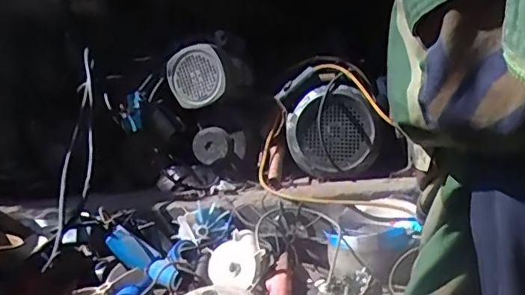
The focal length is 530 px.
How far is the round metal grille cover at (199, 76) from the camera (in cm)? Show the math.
Endpoints: (196, 44), (196, 109)
Real size ≈ 17.4 cm
Size in the image = 109 - 44 = 65 px
Distance from the camera = focal length * real size / size in the image = 530 * 17.4 / 65 = 141.9 cm
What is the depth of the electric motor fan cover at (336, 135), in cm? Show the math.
Endpoints: (326, 85), (326, 177)
Real size ≈ 24.0 cm
Size in the image = 177 - 85 = 92 px
Distance from the camera = focal length * real size / size in the image = 530 * 24.0 / 92 = 138.3 cm
